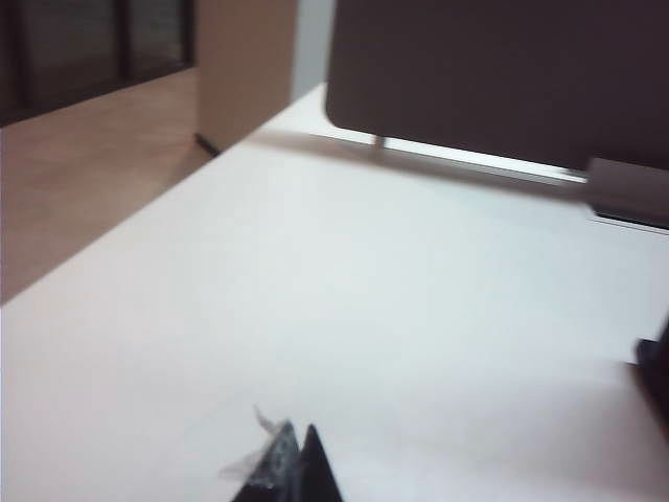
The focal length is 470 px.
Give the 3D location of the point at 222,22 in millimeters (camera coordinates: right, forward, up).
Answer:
(-546, 2147, 1034)

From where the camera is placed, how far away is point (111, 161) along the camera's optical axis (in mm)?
2226

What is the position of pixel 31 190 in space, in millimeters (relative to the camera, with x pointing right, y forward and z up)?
(-1237, 1893, 244)

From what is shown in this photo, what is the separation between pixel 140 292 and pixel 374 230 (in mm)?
240

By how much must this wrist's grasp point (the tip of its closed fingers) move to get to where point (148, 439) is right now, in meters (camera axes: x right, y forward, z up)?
(-0.095, 0.161, -0.063)

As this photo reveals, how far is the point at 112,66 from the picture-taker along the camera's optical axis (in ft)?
10.433

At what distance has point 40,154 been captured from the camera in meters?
2.193

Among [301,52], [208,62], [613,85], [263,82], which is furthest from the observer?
[208,62]

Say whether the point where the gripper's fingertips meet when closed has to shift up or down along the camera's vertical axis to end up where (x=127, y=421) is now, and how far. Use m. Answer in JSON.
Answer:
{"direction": "down", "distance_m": 0.056}

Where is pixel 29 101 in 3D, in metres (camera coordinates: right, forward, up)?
(-1.730, 2.625, 0.830)

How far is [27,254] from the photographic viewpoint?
1.525m

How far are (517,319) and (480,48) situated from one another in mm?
403

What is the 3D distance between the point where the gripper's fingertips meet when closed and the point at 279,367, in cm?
22.4

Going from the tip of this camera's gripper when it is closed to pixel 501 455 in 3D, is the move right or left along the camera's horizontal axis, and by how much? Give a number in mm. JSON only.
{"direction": "right", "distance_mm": 101}

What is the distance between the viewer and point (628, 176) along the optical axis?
0.669m

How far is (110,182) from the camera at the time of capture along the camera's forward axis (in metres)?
2.038

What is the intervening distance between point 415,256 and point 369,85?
0.326 meters

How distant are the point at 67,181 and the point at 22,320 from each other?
1.954 meters

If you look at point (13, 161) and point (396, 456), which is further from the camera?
point (13, 161)

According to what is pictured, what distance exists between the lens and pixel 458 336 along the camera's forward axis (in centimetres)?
36.8

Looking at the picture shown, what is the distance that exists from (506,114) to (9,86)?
109.48 inches

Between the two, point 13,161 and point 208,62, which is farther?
point 208,62

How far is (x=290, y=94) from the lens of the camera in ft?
6.233

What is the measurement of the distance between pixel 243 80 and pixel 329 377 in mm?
2061

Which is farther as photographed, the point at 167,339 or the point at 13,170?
the point at 13,170

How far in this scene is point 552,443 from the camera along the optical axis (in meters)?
0.289

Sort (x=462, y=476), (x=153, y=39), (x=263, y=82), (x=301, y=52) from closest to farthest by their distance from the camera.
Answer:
(x=462, y=476)
(x=301, y=52)
(x=263, y=82)
(x=153, y=39)
